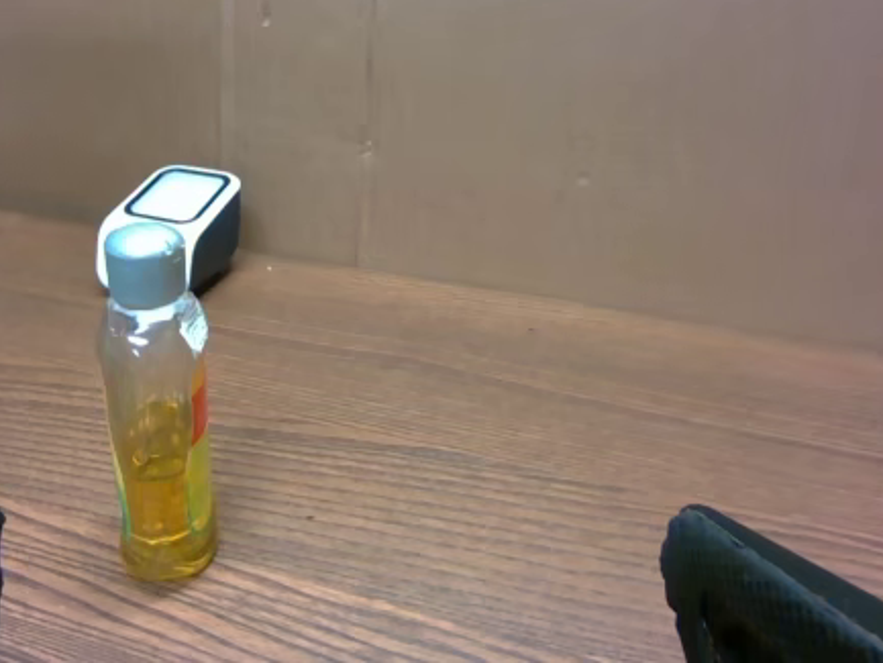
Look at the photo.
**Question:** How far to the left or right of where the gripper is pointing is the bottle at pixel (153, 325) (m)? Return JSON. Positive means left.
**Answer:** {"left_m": 0.079}

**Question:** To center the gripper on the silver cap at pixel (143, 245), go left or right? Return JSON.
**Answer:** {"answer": "left"}

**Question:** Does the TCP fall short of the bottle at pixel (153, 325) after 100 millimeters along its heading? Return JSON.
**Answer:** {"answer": true}

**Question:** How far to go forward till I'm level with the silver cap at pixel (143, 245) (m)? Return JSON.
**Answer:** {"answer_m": 0.166}

